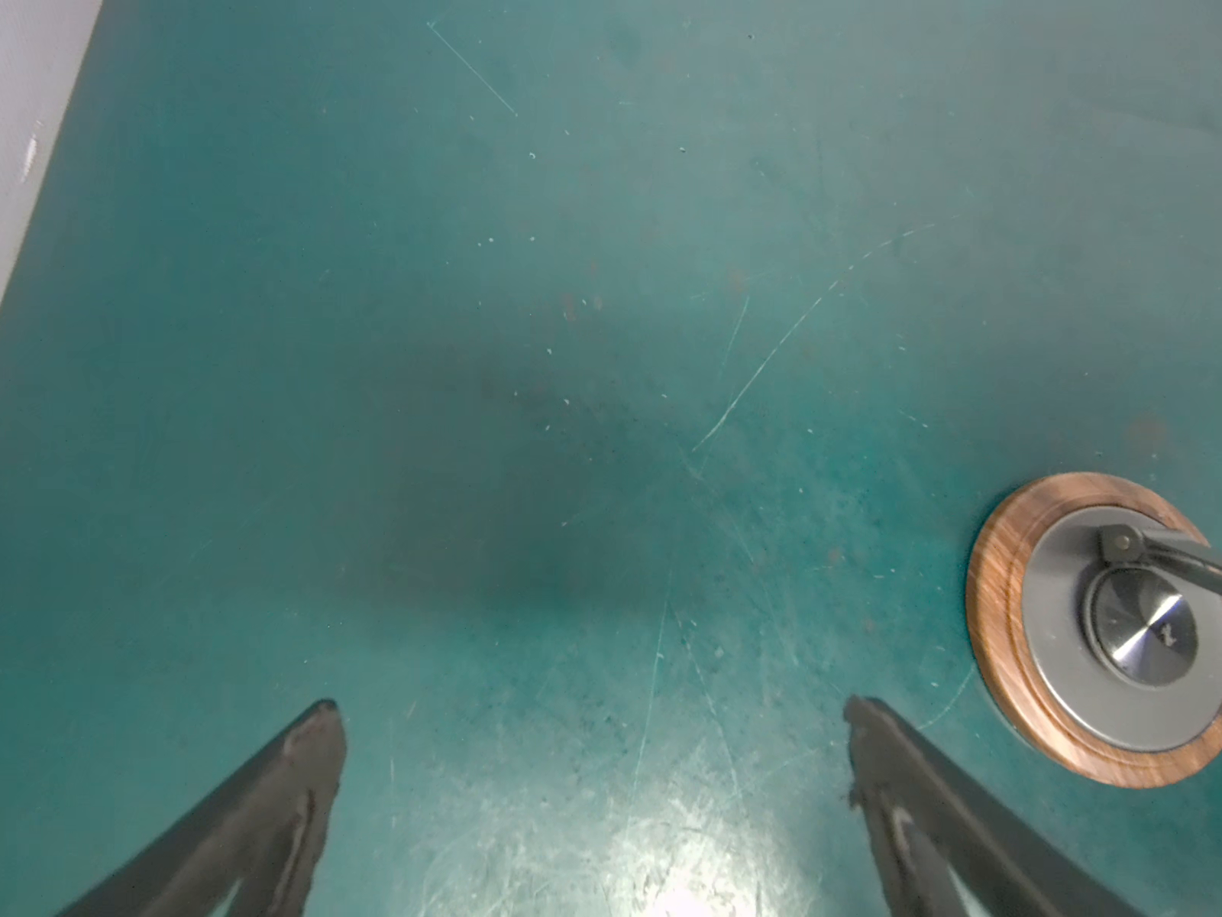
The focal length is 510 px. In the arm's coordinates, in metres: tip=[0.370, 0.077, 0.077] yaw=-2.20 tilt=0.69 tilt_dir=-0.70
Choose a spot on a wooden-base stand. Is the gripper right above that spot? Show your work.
Wooden-base stand: at (1105, 628)
Spot straight below the gripper: (580, 676)
Gap right in the picture ≈ 0.164 m
Gap up in the picture ≈ 0.012 m
Picture right, in the arm's axes = (cos(yaw), sin(yaw)) = (cos(-2.20), sin(-2.20)) = (-0.589, -0.808)
Picture up, in the arm's axes = (-sin(yaw), cos(yaw)) = (0.808, -0.589)
Move = gap right × picture right + gap up × picture up = 0.164 × (-0.589, -0.808) + 0.012 × (0.808, -0.589) = (-0.087, -0.140) m
Target = tip + move = (0.370, 0.077) + (-0.087, -0.140) = (0.283, -0.063) m
Length of the move = √((-0.087)² + (-0.140)²) = 0.165 m
Lined up (within 0.02 m)? 0.165 ≥ 0.02, so no
